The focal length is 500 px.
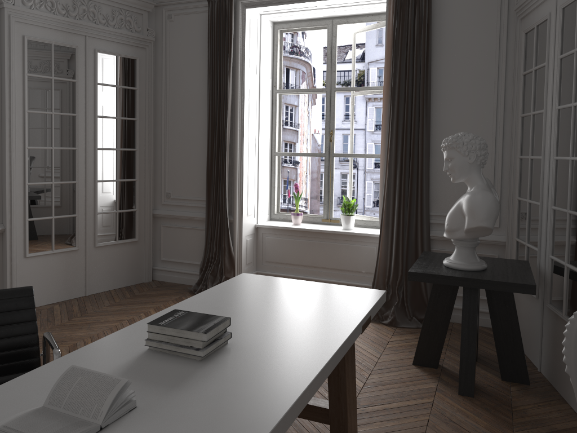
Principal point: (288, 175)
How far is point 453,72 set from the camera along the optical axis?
4460mm

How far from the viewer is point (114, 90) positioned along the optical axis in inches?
207

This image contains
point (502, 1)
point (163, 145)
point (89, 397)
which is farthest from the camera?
point (163, 145)

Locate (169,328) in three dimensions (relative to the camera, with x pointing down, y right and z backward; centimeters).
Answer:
(57, -44, -185)

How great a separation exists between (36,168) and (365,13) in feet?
12.1

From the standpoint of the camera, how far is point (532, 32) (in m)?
3.84

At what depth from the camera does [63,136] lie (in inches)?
191

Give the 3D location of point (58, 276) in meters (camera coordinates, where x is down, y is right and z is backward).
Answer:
(0.98, -2.25, -4.87)

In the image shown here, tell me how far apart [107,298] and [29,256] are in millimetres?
865

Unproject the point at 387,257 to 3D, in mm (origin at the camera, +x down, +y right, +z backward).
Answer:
(758, 921, -4614)

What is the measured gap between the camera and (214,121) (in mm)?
5321

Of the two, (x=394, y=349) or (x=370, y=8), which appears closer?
(x=394, y=349)

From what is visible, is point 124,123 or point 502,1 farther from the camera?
point 124,123

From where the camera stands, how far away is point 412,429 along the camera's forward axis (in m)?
2.74

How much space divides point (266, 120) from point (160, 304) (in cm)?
232

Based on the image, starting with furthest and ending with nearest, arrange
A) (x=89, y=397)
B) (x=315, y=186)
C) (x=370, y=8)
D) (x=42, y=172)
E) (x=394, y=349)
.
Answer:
(x=315, y=186), (x=370, y=8), (x=42, y=172), (x=394, y=349), (x=89, y=397)

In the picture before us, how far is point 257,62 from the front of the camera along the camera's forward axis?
5.53m

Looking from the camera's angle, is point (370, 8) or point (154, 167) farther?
point (154, 167)

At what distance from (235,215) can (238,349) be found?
11.2 feet

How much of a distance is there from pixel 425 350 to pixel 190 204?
9.98ft

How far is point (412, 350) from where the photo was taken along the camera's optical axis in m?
3.84

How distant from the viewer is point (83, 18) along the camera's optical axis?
493 centimetres

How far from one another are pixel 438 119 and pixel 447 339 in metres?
1.90
